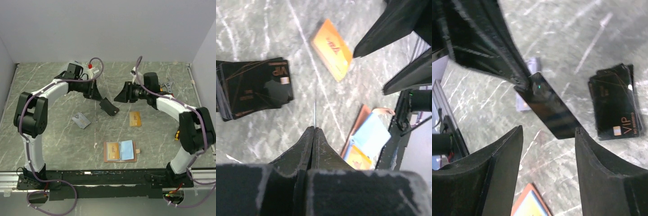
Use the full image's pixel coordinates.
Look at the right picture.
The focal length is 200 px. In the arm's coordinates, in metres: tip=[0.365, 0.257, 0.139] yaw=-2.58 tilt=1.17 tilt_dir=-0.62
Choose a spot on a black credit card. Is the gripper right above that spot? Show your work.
Black credit card: pixel (550, 108)
Going straight down, the gripper lands at: (618, 133)
Offset right in the image ≈ -0.033 m
Offset up in the image ≈ 0.024 m
Image right, in the arm's axes = (cos(yaw), sin(yaw)) = (cos(-2.58), sin(-2.58)) = (-0.846, -0.533)
Image up, in the arm's axes = (-sin(yaw), cos(yaw)) = (0.533, -0.846)
Move = offset right × image right + offset up × image up = -0.033 × (-0.846, -0.533) + 0.024 × (0.533, -0.846) = (0.041, -0.003) m
Target = tip + move = (0.365, 0.257) + (0.041, -0.003) = (0.406, 0.254) m
Length of the move = √(0.041² + (-0.003)²) = 0.041 m
Lined up (within 0.02 m)? 0.041 ≥ 0.02, so no
